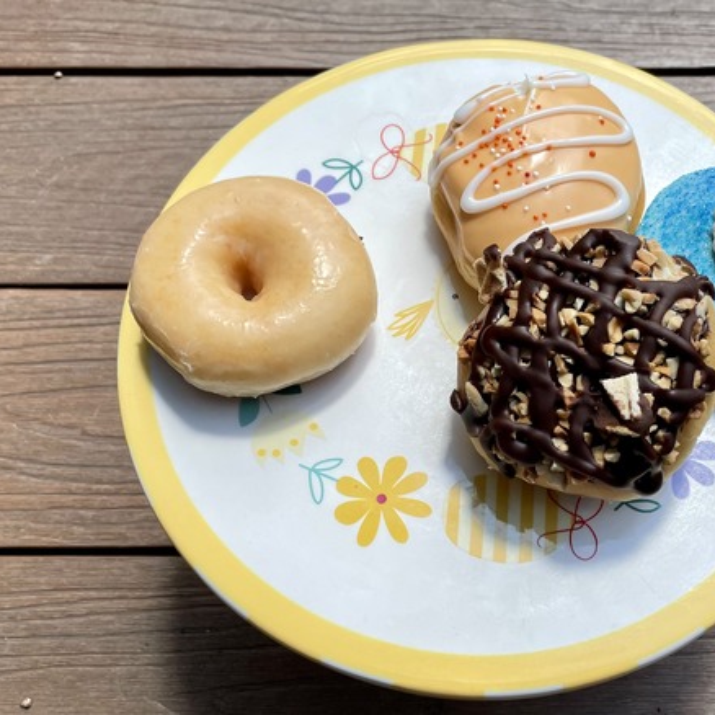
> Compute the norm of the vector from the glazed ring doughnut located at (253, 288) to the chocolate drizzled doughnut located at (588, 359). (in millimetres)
Best guess: 144 mm.
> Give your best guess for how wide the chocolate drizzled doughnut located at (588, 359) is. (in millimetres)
Around 91 mm across.
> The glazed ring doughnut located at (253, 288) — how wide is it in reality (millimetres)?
Somewhere near 89 mm.
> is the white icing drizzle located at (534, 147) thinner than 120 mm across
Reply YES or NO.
YES
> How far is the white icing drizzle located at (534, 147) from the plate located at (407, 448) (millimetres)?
The distance is about 121 mm.
